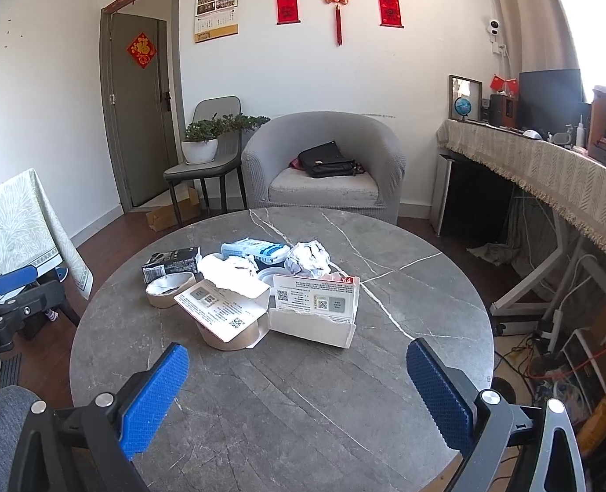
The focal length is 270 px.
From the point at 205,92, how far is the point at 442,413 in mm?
1975

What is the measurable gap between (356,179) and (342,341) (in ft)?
3.67

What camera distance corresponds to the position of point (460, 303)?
0.26 metres

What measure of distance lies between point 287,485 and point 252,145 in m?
1.17

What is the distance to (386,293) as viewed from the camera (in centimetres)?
28.0

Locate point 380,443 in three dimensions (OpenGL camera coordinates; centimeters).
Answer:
(5.4, -13.1, -14.0)

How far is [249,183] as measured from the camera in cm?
115.1

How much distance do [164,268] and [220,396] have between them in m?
0.17

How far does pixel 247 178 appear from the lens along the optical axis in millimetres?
1141

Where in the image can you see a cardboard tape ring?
[169,289]

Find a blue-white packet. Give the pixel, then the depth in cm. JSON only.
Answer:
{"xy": [254, 248], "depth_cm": 30.8}

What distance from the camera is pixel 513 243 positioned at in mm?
1240

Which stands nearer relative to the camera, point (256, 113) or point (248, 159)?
point (248, 159)

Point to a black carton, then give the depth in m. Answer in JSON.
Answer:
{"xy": [171, 262], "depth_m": 0.296}

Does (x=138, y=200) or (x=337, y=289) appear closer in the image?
(x=337, y=289)

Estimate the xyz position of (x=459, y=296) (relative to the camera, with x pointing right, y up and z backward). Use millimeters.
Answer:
(179, -55, -266)

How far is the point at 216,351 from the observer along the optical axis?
217mm

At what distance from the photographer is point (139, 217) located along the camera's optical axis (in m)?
1.99

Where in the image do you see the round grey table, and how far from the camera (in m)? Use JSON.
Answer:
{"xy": [296, 428], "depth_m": 0.155}

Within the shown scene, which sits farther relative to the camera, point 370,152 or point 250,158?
point 370,152

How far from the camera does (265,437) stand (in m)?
0.15
